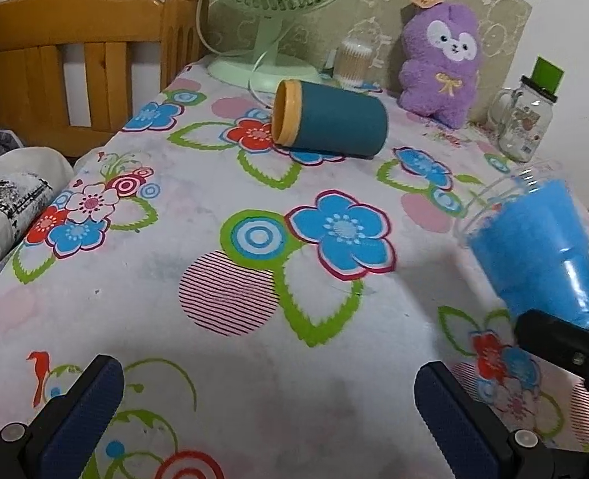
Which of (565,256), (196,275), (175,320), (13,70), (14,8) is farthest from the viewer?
(13,70)

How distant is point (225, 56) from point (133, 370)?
1.588 ft

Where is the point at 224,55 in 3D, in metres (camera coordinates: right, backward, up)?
(-0.104, -0.488, 0.288)

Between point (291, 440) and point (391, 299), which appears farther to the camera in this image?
point (391, 299)

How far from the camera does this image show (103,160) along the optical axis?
0.266 metres

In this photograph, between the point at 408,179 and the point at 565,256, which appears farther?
the point at 408,179

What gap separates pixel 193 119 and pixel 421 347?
0.307 meters

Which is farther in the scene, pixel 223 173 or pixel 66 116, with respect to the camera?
pixel 66 116

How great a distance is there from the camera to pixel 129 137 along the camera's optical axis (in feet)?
0.985

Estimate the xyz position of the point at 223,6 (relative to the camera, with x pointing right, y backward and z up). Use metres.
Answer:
(-0.113, -0.502, 0.406)

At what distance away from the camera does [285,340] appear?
0.183 metres

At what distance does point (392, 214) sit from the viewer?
29.2 centimetres

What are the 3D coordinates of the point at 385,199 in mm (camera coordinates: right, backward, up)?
(82, -307, 36)

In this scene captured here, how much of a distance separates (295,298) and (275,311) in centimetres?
1.7

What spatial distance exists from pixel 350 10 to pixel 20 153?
604 mm

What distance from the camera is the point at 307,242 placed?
0.244m

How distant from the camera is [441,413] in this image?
0.089 metres

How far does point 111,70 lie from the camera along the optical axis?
0.543m

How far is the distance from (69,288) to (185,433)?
108 millimetres

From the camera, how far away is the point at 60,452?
0.190ft

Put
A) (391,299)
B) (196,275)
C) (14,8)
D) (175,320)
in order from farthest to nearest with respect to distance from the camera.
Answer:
1. (14,8)
2. (391,299)
3. (196,275)
4. (175,320)

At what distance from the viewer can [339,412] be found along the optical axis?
6.25 inches

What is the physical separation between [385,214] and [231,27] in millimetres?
463
